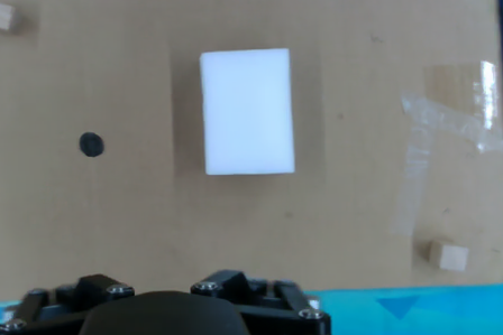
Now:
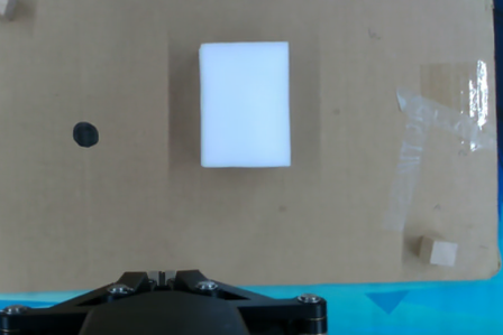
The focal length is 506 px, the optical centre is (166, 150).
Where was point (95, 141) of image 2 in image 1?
[101, 151]
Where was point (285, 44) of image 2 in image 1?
[286, 50]
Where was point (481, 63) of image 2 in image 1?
[485, 63]
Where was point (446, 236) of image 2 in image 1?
[456, 241]
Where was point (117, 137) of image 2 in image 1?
[121, 146]
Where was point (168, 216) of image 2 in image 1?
[174, 224]
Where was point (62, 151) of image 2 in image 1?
[68, 161]
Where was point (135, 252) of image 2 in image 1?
[141, 260]
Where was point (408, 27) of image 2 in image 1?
[412, 29]
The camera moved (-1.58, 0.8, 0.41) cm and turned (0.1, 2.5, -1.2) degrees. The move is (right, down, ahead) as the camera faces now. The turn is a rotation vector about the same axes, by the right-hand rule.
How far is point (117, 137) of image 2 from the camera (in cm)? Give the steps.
In image 1: (121, 146)
Lens distortion: small
Without the rotation = (121, 146) rotated by (-0.1, -2.5, 1.2) degrees = (99, 146)
Disparity in x = 99 - 117 = -18 px
Pixels from centre = 99 - 166 = -67 px
Depth = (focal length * move right - pixels from centre * move ahead) / disparity = (506 * (-1.58) - (-67) * 0.41) / (-18) = (-799.48 - (-27.47)) / (-18) = -772.01 / (-18) = 42.9 cm
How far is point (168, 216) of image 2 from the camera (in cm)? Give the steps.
In image 1: (174, 224)
Lens distortion: small
Without the rotation = (174, 224) rotated by (-0.1, -2.5, 1.2) degrees = (150, 225)
Disparity in x = 150 - 168 = -18 px
Pixels from centre = 150 - 166 = -16 px
Depth = (focal length * move right - pixels from centre * move ahead) / disparity = (506 * (-1.58) - (-16) * 0.41) / (-18) = (-799.48 - (-6.56)) / (-18) = -792.92 / (-18) = 44.1 cm
